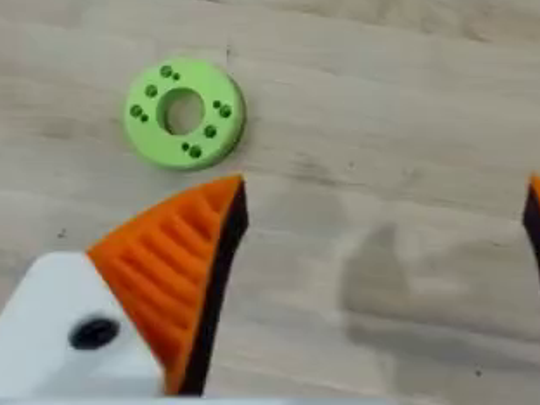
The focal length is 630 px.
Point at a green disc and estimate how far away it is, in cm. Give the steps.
Position in the image: (187, 77)
Edges: (127, 100), (242, 128)
Apparent size = √((242 − 127)² + (128 − 100)²) = 118 px
Actual size ≈ 9.0 cm
Distance = focal length × actual size ÷ apparent size = 630 × 9.0 ÷ 118 = 48.1 cm
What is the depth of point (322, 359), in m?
0.466
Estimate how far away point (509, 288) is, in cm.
46.8
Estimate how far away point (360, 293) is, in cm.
47.3
